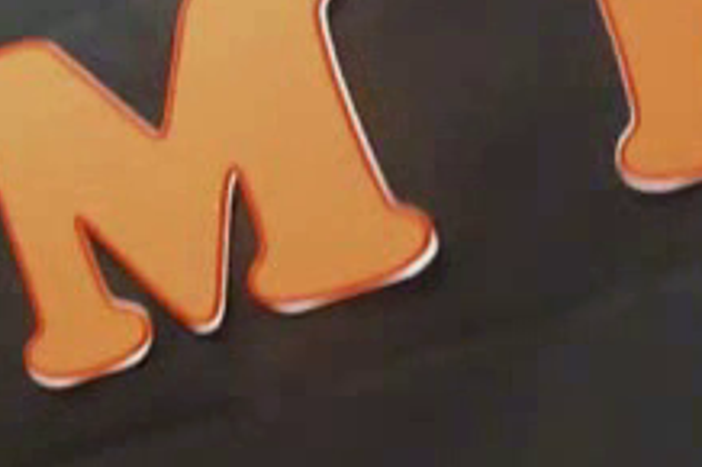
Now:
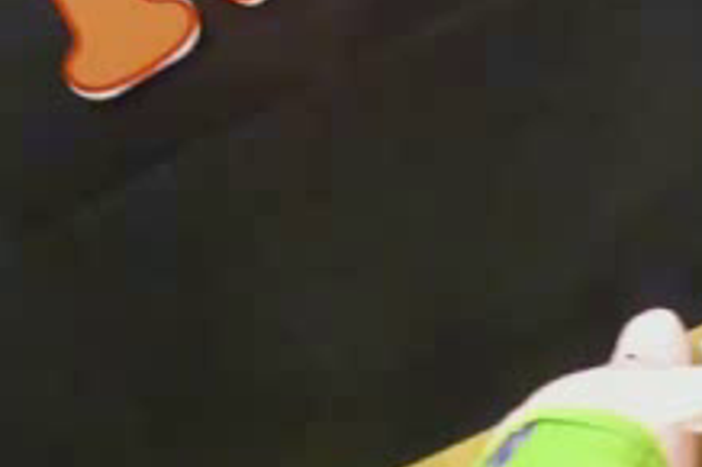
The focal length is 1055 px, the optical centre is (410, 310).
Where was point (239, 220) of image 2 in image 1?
out of view
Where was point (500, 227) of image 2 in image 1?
out of view
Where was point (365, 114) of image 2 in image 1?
[287, 439]
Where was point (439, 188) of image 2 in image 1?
out of view
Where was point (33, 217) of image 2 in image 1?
out of view
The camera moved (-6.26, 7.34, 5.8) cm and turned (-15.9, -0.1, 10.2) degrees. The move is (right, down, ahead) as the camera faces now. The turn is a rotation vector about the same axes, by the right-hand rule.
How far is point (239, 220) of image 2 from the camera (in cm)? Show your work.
In image 1: out of view, so can't triangulate
Depth by eye ≈ 84.3 cm
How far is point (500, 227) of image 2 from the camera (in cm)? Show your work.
In image 1: out of view, so can't triangulate
Depth by eye ≈ 84.5 cm
